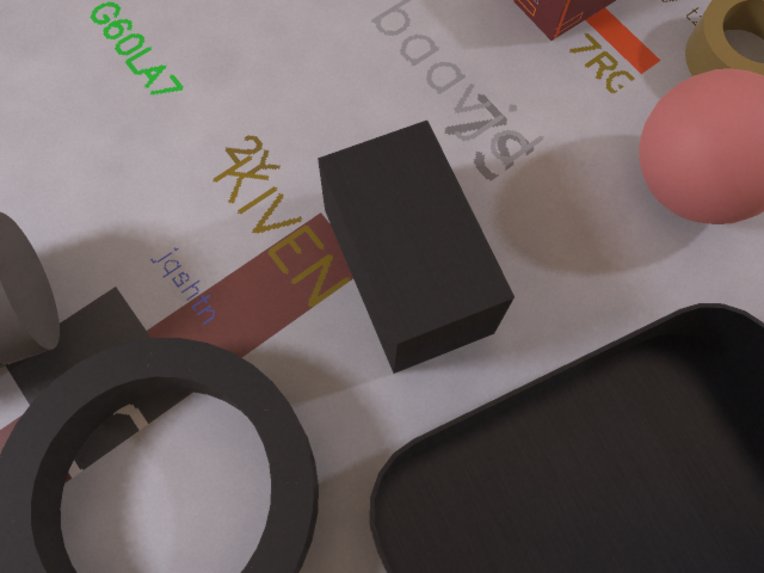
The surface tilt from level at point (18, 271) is 90 deg.
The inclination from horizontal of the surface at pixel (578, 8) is 90 deg.
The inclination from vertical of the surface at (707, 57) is 0 deg.
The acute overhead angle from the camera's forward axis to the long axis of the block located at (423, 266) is 24 deg.
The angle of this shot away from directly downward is 20 deg.
